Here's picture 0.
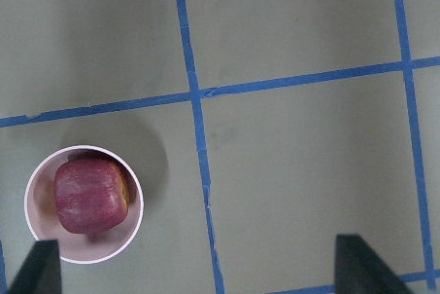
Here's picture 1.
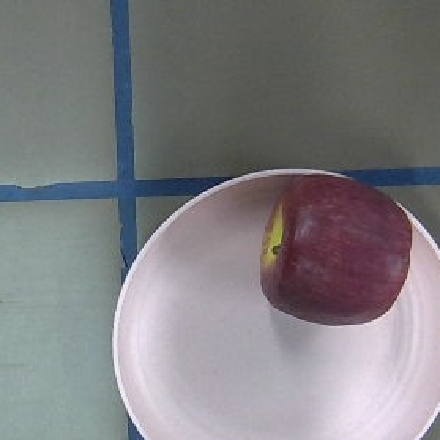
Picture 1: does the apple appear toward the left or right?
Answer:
right
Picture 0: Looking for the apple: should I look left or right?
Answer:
left
